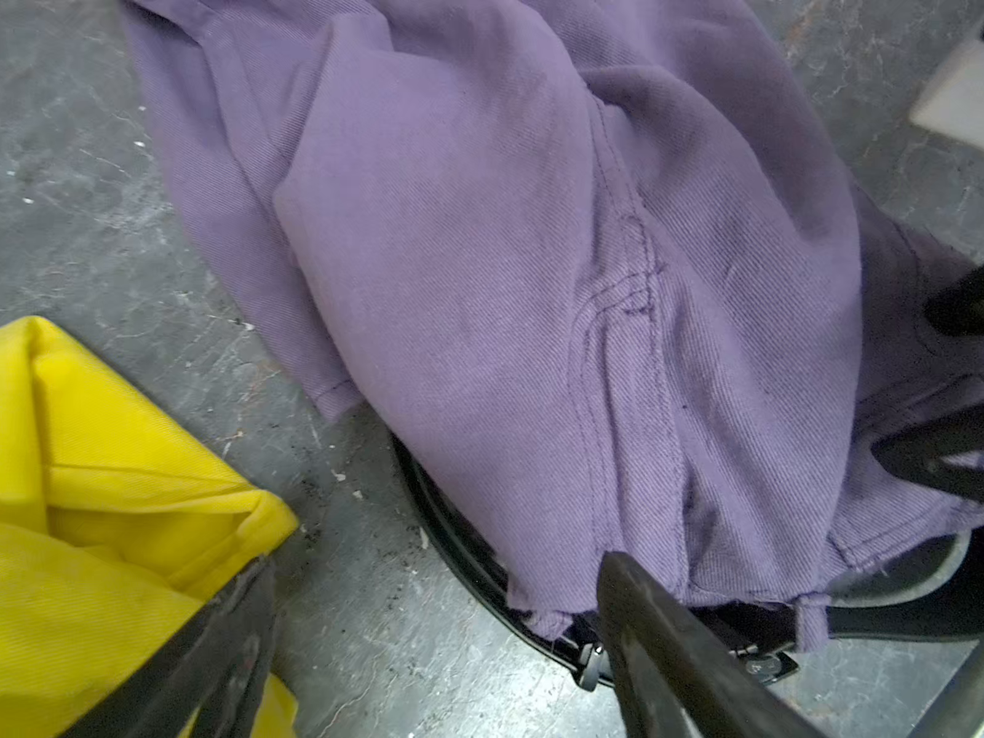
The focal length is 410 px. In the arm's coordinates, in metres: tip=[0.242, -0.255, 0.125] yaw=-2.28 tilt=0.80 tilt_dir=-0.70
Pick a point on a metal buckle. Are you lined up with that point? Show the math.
Metal buckle: pixel (593, 665)
Spot straight below the gripper: (439, 545)
Offset right in the picture ≈ 0.061 m
Offset up in the picture ≈ -0.041 m
Picture right, in the arm's axes = (cos(yaw), sin(yaw)) = (cos(-2.28), sin(-2.28)) = (-0.651, -0.759)
Picture up, in the arm's axes = (-sin(yaw), cos(yaw)) = (0.759, -0.651)
Move = offset right · picture right + offset up · picture up = 0.061 · (-0.651, -0.759) + (-0.041) · (0.759, -0.651) = (-0.071, -0.020) m
Target = tip + move = (0.242, -0.255) + (-0.071, -0.020) = (0.171, -0.275) m
Length of the move = √((-0.071)² + (-0.020)²) = 0.074 m
Lined up (within 0.02 m)? 0.074 ≥ 0.02, so no
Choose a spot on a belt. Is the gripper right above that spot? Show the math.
Belt: pixel (448, 544)
Spot straight below the gripper: (439, 545)
Offset right in the picture ≈ 0.004 m
Offset up in the picture ≈ 0.000 m
Picture right, in the arm's axes = (cos(yaw), sin(yaw)) = (cos(-2.28), sin(-2.28)) = (-0.651, -0.759)
Picture up, in the arm's axes = (-sin(yaw), cos(yaw)) = (0.759, -0.651)
Move = offset right · picture right + offset up · picture up = 0.004 · (-0.651, -0.759) + 0.000 · (0.759, -0.651) = (-0.003, -0.003) m
Target = tip + move = (0.242, -0.255) + (-0.003, -0.003) = (0.239, -0.258) m
Length of the move = √((-0.003)² + (-0.003)²) = 0.004 m
Lined up (within 0.02 m)? 0.004 < 0.02, so yes
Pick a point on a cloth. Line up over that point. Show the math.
Cloth: pixel (486, 256)
Spot straight below the gripper: (439, 545)
Offset right in the picture ≈ 0.018 m
Offset up in the picture ≈ 0.101 m
Picture right, in the arm's axes = (cos(yaw), sin(yaw)) = (cos(-2.28), sin(-2.28)) = (-0.651, -0.759)
Picture up, in the arm's axes = (-sin(yaw), cos(yaw)) = (0.759, -0.651)
Move = offset right · picture right + offset up · picture up = 0.018 · (-0.651, -0.759) + 0.101 · (0.759, -0.651) = (0.065, -0.079) m
Target = tip + move = (0.242, -0.255) + (0.065, -0.079) = (0.307, -0.334) m
Length of the move = √(0.065² + (-0.079)²) = 0.102 m
Lined up already (within 0.02 m)? 0.102 ≥ 0.02, so no
